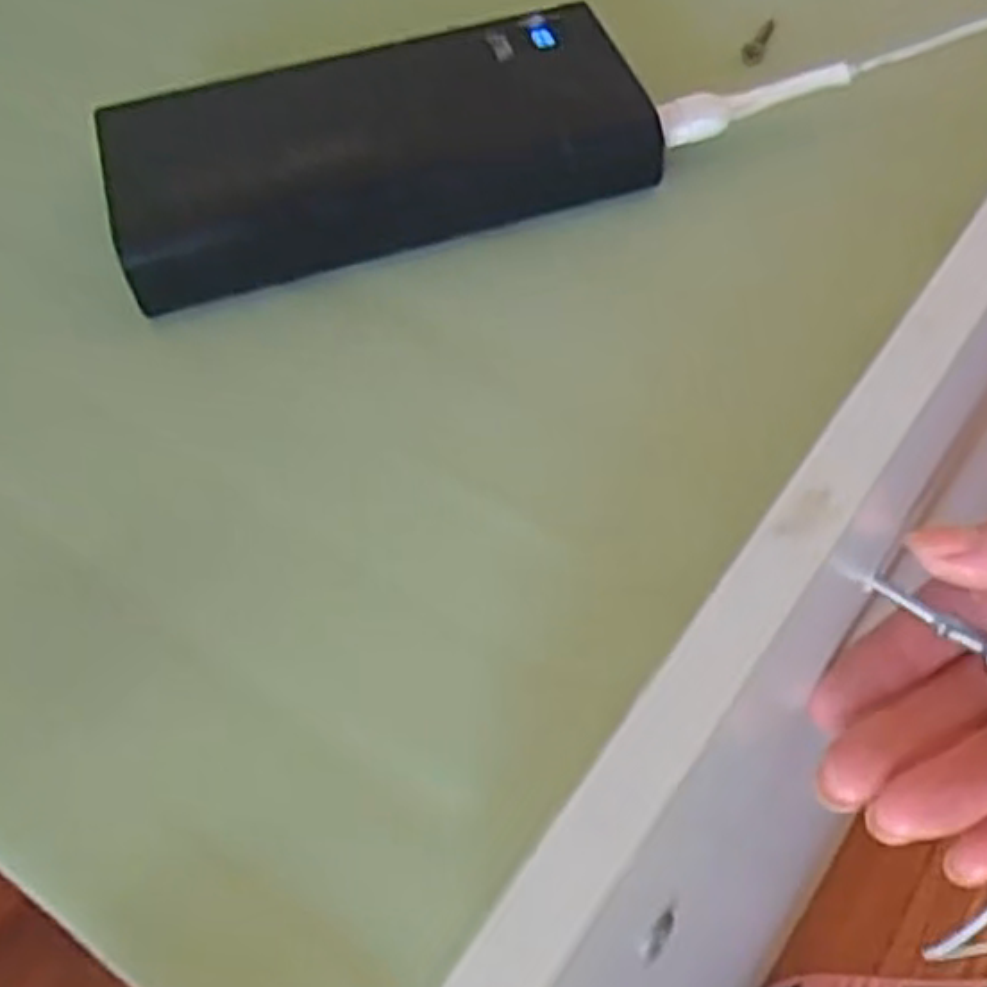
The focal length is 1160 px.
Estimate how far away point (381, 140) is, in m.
0.299
